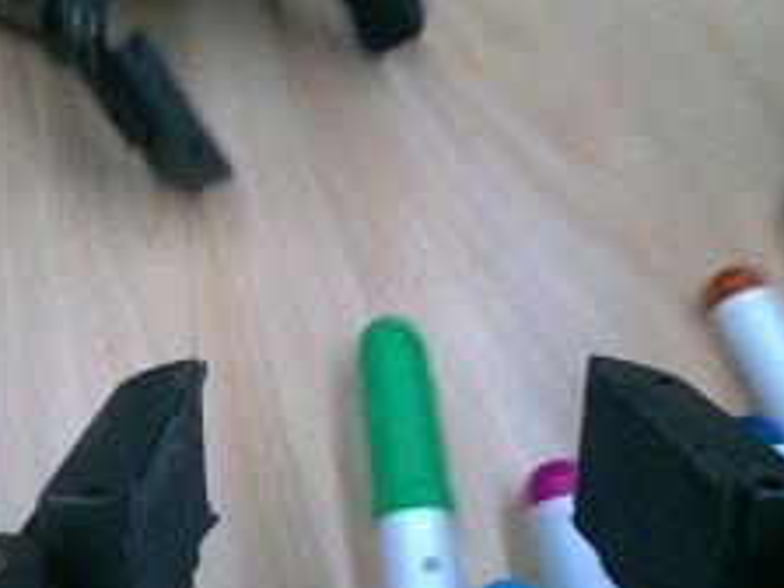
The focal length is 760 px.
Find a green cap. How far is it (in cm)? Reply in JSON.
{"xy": [407, 474], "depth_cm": 15.4}
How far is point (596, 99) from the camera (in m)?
0.236
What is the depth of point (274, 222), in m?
0.202
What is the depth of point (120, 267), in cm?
19.1
